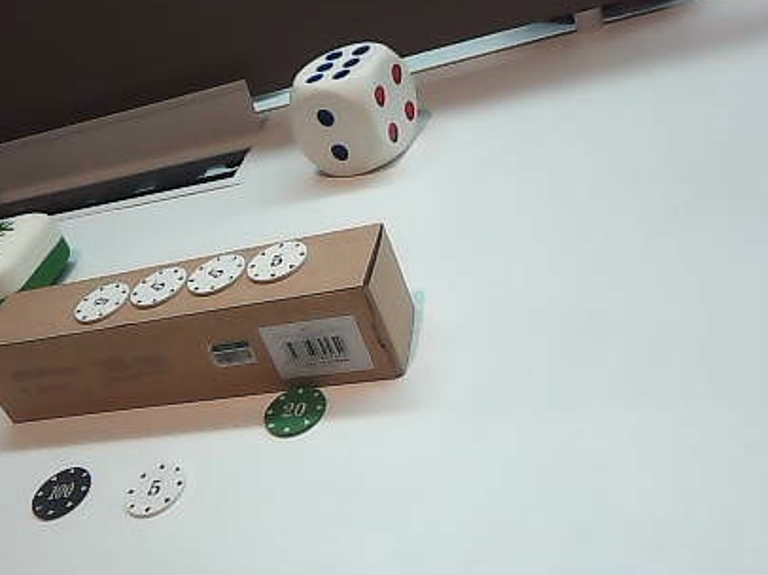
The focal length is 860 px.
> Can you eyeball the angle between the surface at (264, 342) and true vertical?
Approx. 2 degrees
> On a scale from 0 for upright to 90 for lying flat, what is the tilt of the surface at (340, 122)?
Approx. 1 degree
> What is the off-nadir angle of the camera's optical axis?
Approx. 57 degrees
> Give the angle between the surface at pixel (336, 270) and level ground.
Approx. 0 degrees
